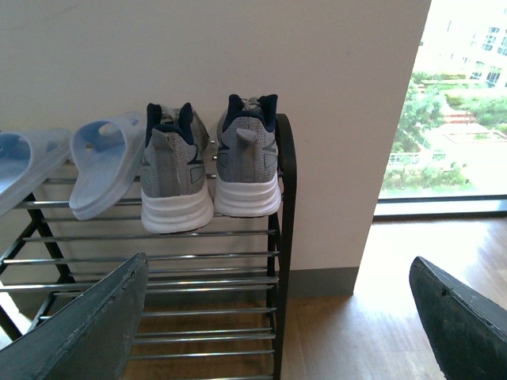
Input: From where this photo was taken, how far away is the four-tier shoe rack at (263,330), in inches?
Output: 29 inches
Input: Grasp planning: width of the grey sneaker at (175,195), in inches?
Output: 3 inches
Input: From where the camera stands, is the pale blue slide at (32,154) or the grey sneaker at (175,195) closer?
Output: The grey sneaker
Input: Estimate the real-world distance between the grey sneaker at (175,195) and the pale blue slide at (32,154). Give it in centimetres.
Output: 21 centimetres
